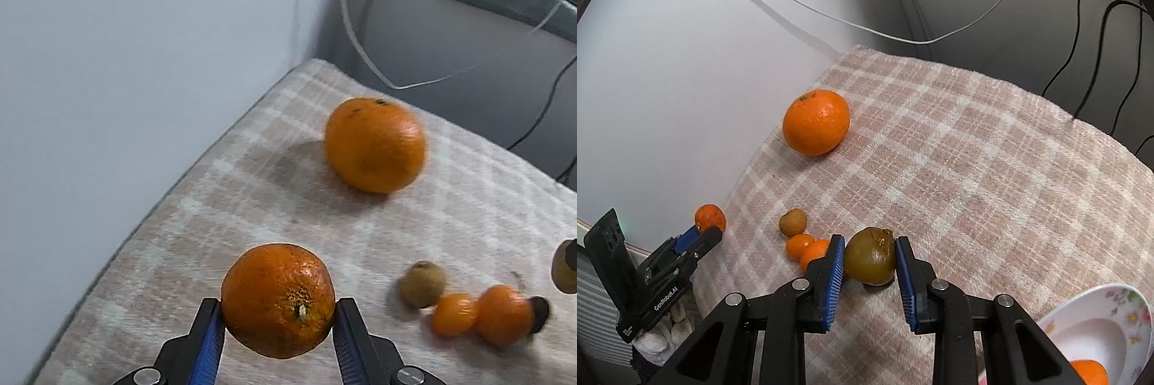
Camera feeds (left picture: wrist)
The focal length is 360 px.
**Can I get the width of the orange mandarin near (278,299)? Roughly is fine.**
I'd estimate 0.04 metres.

